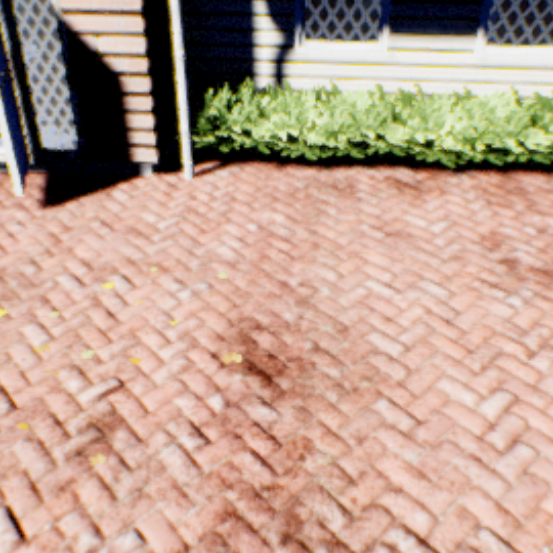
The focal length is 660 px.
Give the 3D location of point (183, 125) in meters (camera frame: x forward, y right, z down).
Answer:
(7.13, -1.00, -1.59)

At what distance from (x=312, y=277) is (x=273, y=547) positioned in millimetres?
2690

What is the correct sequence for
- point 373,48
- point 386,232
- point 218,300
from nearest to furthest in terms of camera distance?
point 218,300 < point 386,232 < point 373,48

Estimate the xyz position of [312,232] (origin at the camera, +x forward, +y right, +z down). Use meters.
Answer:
(6.34, 0.34, -0.40)

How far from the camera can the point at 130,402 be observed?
4336mm

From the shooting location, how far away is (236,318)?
202 inches

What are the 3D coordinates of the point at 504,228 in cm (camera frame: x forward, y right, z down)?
(634, 219, -44)

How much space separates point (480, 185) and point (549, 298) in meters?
2.20

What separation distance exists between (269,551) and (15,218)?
4723 mm

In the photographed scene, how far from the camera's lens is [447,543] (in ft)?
11.1

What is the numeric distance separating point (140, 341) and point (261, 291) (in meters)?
1.11

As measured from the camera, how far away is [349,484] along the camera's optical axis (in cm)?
372

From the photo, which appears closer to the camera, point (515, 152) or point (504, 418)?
point (504, 418)

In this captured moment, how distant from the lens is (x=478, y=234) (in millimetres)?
6244

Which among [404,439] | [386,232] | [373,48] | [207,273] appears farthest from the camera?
[373,48]

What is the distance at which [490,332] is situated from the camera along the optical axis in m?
4.93

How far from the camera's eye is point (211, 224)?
6.52 meters

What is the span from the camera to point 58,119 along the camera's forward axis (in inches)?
305

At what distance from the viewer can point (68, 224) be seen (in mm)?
6573

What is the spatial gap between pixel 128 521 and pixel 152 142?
469 cm

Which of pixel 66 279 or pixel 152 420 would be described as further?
pixel 66 279

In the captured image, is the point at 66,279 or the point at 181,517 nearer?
the point at 181,517

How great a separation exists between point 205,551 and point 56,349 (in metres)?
2.15
